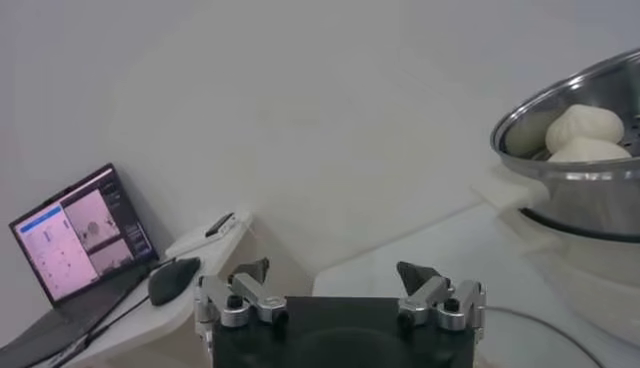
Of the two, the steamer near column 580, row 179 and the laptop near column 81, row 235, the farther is the laptop.
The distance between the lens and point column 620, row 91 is 40.4 cm.
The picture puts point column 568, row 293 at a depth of 36.7 cm.
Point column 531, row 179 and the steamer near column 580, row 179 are 5.1 cm apart.
